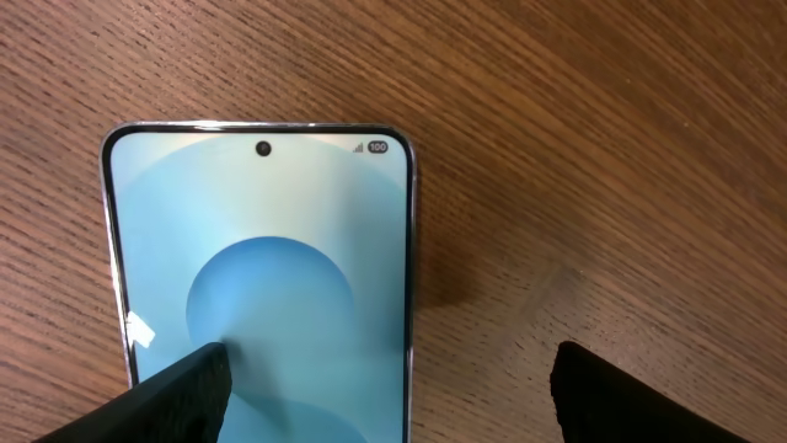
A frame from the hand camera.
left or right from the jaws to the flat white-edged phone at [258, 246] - Left.
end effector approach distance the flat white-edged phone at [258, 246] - 0.011 metres.
